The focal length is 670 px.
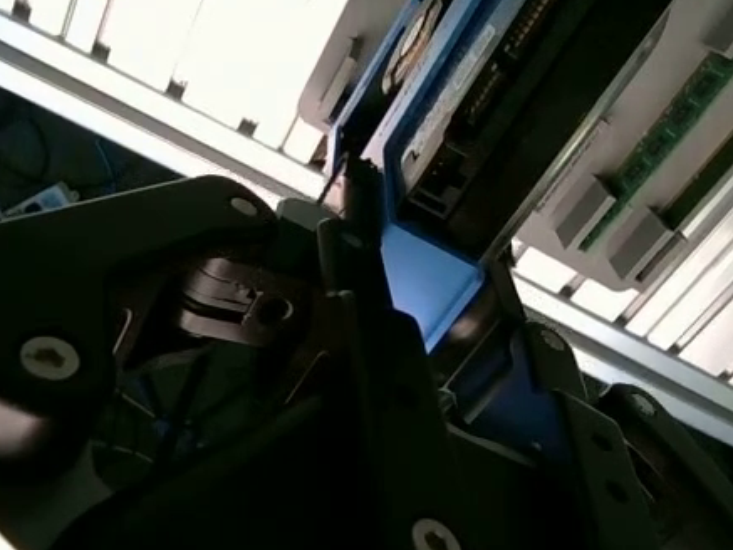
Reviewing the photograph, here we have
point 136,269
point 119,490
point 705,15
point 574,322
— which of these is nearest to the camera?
point 119,490

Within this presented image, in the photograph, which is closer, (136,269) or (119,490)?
(119,490)

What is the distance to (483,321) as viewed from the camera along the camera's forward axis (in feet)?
0.439

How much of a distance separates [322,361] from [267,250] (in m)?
0.027

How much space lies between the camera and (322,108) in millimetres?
322

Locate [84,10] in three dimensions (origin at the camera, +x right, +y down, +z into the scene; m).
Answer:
(-0.134, -0.126, 0.311)

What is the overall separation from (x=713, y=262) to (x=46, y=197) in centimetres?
118.7

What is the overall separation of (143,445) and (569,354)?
153.6cm

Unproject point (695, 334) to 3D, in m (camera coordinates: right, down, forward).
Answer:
(0.193, 0.035, 0.391)

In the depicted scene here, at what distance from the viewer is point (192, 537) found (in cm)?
6.3

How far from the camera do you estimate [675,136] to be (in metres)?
0.303

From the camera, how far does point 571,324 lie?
1.281ft

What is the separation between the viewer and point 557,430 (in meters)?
0.097

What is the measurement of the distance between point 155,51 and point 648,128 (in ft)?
0.798

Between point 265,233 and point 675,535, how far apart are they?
0.260 feet

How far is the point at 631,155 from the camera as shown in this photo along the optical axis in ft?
1.079

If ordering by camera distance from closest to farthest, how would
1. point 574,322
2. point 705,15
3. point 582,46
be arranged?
point 582,46 < point 705,15 < point 574,322

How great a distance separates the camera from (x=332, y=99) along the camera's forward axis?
0.318 metres

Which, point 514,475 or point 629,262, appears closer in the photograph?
point 514,475

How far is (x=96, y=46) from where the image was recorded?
1.053 ft

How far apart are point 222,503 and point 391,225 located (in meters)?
0.071

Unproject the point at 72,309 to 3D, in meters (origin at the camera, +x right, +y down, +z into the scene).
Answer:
(-0.033, 0.004, 0.074)

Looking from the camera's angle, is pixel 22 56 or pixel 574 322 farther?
pixel 574 322
